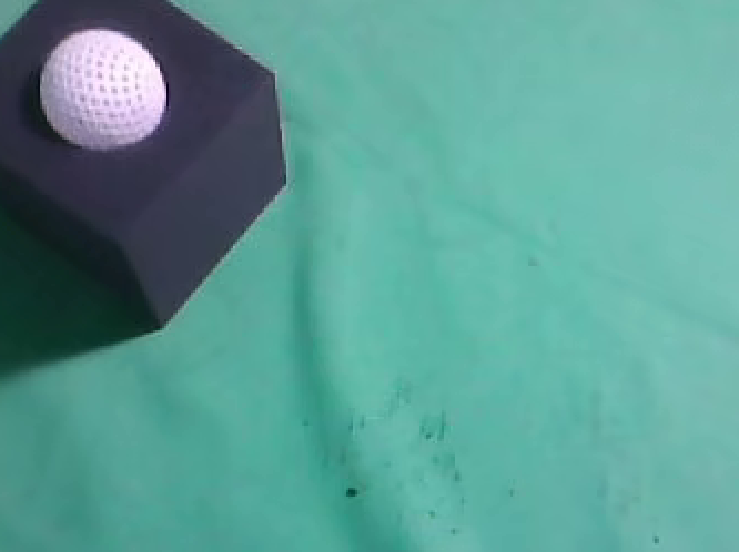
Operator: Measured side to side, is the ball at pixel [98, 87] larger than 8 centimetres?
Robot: no
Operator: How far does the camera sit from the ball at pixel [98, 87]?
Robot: 34 centimetres
